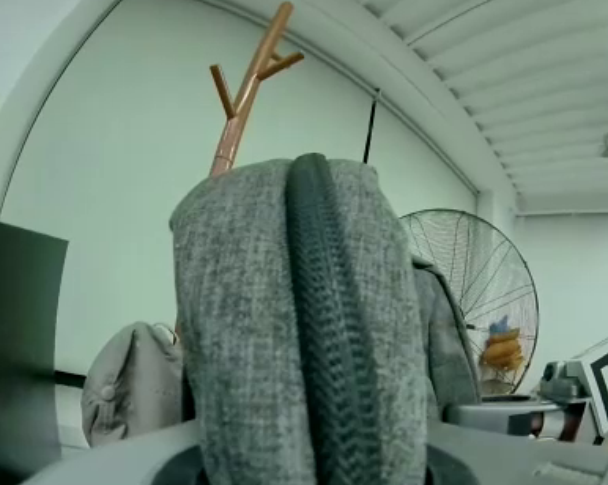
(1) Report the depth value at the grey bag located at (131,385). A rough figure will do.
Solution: around 20 centimetres
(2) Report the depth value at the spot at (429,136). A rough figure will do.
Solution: around 201 centimetres
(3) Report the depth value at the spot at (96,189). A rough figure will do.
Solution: around 81 centimetres
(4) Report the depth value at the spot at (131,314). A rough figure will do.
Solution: around 82 centimetres
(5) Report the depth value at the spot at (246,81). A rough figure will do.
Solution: around 41 centimetres
